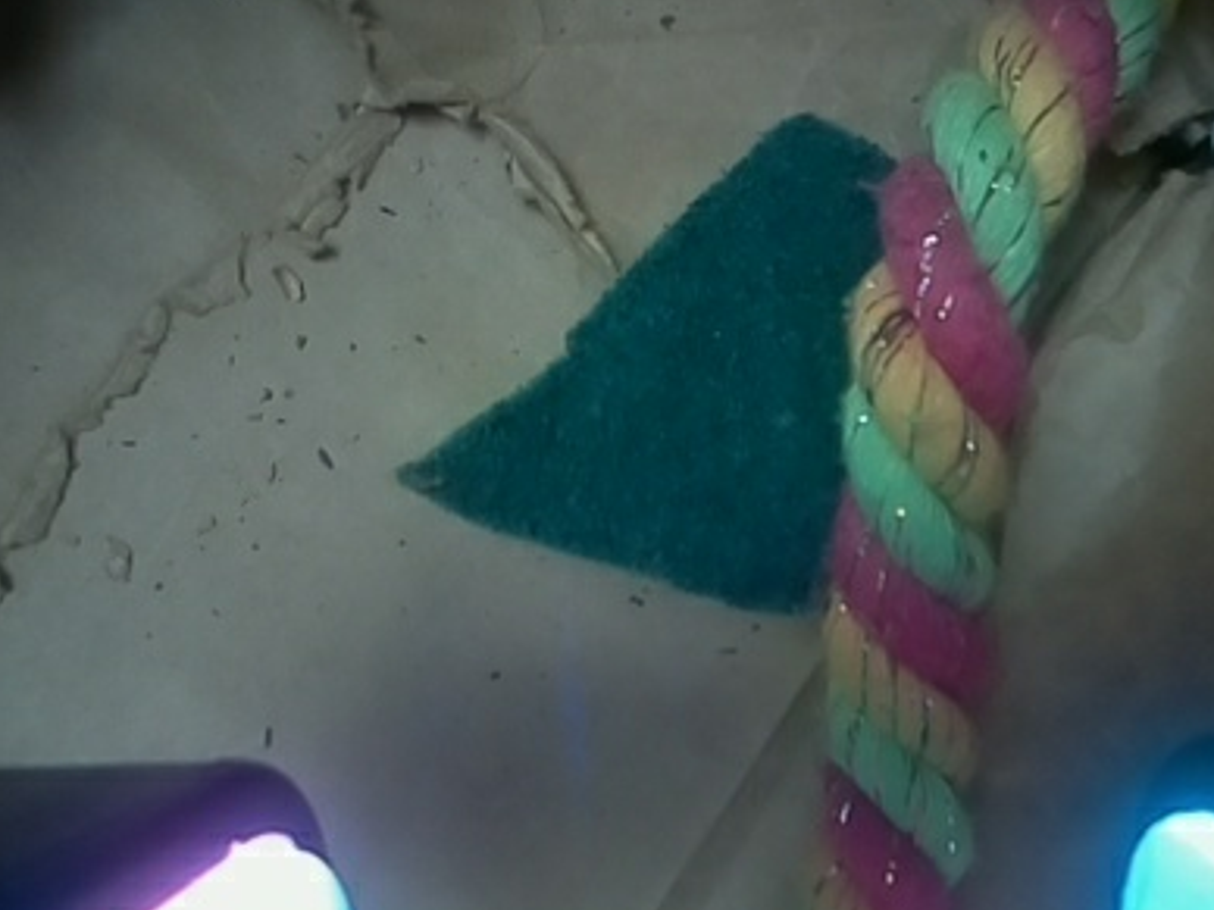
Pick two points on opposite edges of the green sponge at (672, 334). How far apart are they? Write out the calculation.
Actual size ≈ 4.1 cm
Edges: (600, 562), (720, 183)
Apparent size = √((720 − 600)² + (562 − 183)²) = 398 px
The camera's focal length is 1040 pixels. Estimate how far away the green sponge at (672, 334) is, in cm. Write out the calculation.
Distance from the camera = focal length × actual size / apparent size = 1040 × 4.1 / 398 = 10.7 cm
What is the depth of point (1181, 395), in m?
0.127
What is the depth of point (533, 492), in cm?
10.3
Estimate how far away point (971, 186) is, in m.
0.097
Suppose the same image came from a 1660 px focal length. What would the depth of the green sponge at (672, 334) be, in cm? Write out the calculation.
Distance from the camera = focal length × actual size / apparent size = 1660 × 4.1 / 398 = 17.1 cm
